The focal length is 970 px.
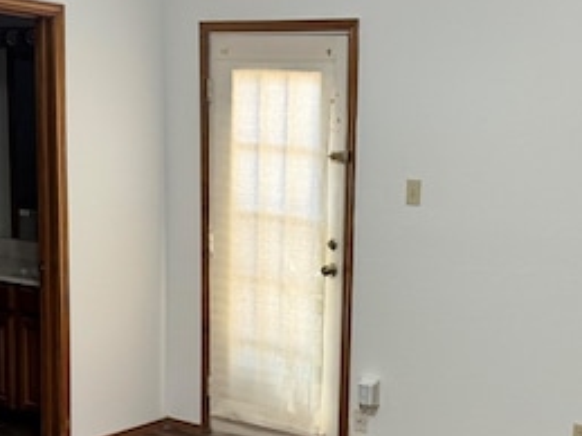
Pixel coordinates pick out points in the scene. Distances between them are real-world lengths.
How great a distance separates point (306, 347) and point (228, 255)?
63 centimetres

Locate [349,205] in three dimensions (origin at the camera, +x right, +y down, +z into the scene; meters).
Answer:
(0.27, -0.05, 4.44)

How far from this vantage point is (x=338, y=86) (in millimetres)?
4457

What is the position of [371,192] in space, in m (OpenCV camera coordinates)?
(0.37, -0.11, 4.38)

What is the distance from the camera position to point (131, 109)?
193 inches

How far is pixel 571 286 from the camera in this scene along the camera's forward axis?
384 centimetres

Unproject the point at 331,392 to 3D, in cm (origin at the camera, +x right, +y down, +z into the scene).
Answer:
(19, 83, 458)

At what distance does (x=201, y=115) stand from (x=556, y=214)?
75.0 inches

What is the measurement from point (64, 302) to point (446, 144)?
6.21 ft

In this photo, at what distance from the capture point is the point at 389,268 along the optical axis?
4.35 metres

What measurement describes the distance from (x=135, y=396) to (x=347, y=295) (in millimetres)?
1303

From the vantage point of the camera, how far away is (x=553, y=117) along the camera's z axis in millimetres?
3860

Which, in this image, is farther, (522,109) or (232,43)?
(232,43)

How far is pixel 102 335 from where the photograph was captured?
15.8 ft

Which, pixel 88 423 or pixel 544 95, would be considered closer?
pixel 544 95

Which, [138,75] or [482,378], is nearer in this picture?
[482,378]

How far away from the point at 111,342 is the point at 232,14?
1685 millimetres

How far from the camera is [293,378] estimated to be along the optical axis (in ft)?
15.4

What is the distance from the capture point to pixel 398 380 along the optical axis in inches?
171

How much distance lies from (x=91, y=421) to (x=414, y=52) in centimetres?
233

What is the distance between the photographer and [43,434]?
4.72 meters
